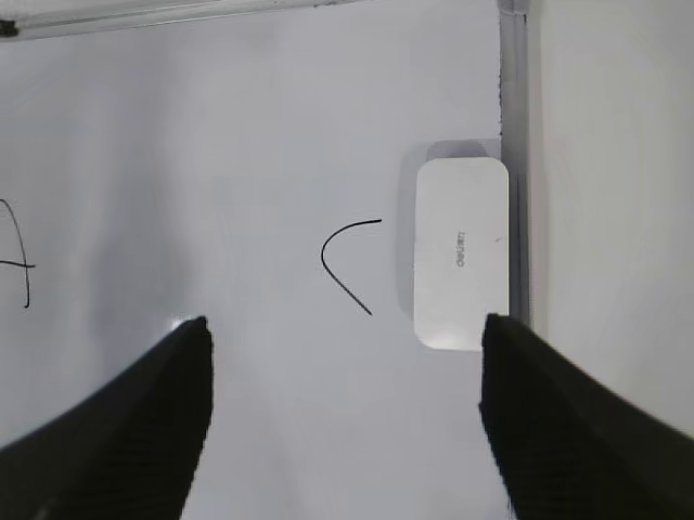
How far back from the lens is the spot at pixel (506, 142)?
383 millimeters
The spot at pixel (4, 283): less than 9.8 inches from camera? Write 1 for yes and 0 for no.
0
